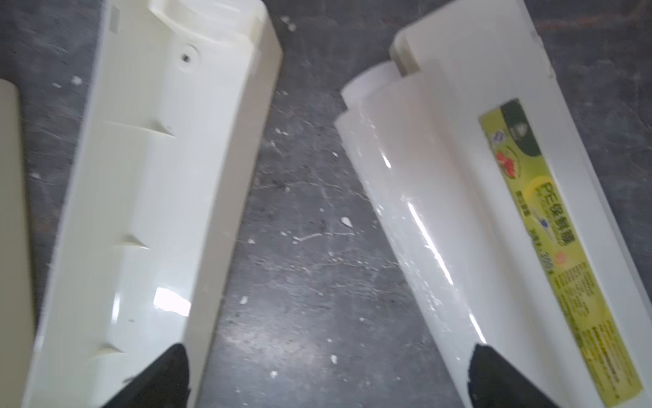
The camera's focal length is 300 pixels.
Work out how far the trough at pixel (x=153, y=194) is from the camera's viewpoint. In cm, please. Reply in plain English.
The distance between the lens and the trough at pixel (x=153, y=194) is 24.7 centimeters.
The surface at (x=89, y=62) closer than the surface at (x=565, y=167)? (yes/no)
no
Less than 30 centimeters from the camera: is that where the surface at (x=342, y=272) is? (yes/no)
yes
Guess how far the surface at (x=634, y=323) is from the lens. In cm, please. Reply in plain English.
The scene depth at the surface at (x=634, y=323) is 20.6 centimeters.
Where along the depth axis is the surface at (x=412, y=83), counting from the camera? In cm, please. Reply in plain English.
The surface at (x=412, y=83) is at a depth of 18.8 centimeters.
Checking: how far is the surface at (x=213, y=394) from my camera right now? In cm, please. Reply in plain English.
The distance from the camera to the surface at (x=213, y=394) is 26.3 centimeters.
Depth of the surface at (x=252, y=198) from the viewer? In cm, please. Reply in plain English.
The surface at (x=252, y=198) appears at a camera distance of 24.4 centimeters.
